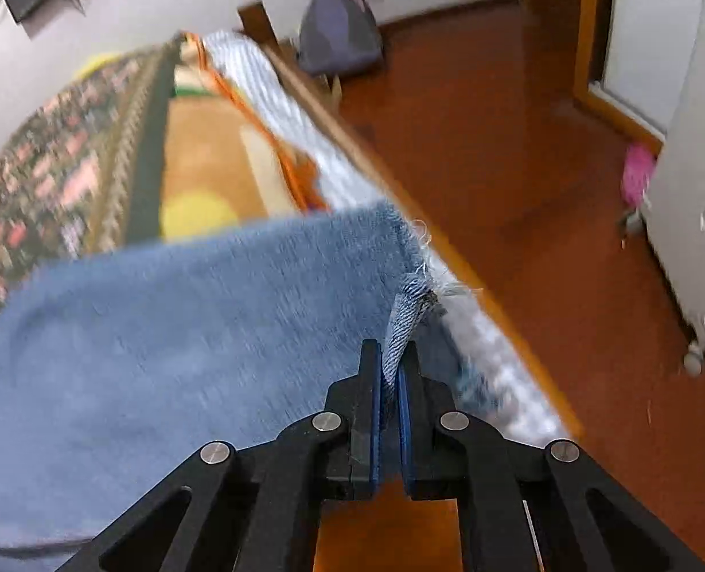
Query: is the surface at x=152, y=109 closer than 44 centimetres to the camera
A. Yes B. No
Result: A
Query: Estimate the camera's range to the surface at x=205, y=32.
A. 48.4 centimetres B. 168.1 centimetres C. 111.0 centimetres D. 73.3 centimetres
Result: C
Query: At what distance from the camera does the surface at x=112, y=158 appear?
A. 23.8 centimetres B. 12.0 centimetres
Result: A
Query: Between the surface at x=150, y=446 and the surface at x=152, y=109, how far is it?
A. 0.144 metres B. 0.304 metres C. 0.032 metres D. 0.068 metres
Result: B
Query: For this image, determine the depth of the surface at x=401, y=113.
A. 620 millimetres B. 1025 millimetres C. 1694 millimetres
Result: B
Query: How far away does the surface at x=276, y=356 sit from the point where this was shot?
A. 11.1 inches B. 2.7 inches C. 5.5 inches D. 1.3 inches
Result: C
